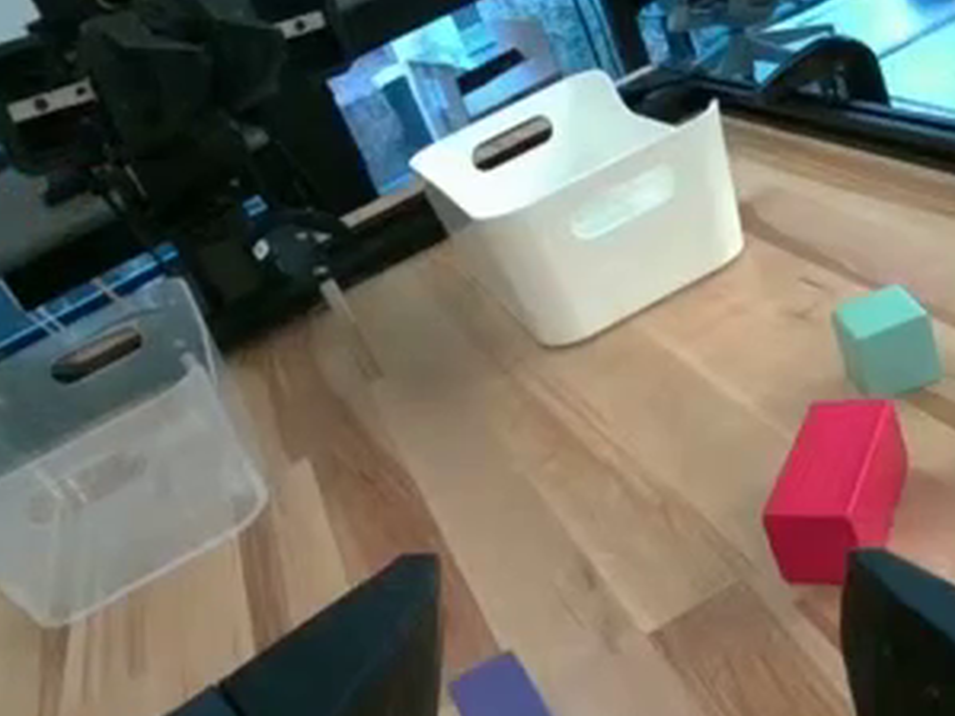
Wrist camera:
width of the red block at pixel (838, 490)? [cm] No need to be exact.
Around 4 cm, I'd say.
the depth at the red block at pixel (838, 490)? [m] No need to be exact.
Around 0.32 m.
